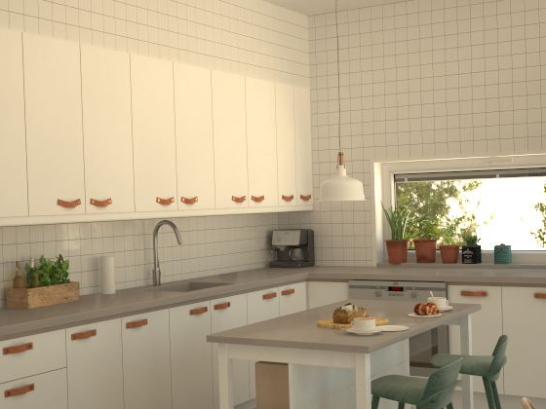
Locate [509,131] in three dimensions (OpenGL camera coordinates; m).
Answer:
(1.64, 0.50, -6.01)

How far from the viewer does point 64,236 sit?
4968 mm

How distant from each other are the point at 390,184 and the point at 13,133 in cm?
325

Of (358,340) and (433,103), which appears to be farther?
(433,103)

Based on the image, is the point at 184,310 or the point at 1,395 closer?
the point at 1,395

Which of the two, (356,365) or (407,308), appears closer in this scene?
(356,365)

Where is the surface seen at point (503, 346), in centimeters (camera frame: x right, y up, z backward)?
(108, -66, -403)

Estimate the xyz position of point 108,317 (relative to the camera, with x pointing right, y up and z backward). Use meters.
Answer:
(-0.85, -0.59, -4.47)

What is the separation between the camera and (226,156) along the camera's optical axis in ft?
19.0

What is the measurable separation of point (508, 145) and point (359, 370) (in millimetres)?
3040

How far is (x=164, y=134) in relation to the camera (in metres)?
5.24

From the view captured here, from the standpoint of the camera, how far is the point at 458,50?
619 centimetres

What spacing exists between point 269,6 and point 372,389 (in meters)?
3.53

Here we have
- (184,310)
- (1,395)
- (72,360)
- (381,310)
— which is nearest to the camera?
(1,395)

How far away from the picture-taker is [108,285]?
5094 mm

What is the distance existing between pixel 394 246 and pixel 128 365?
2.56 m

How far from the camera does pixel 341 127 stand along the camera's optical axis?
6.69 m

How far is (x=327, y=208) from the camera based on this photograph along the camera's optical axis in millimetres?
6768

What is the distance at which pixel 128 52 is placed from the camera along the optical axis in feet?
16.4

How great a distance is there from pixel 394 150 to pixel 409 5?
107 centimetres

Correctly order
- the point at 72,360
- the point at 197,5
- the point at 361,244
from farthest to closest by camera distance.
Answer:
the point at 361,244, the point at 197,5, the point at 72,360

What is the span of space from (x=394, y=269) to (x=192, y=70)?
2057mm

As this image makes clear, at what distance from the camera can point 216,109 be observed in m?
5.72
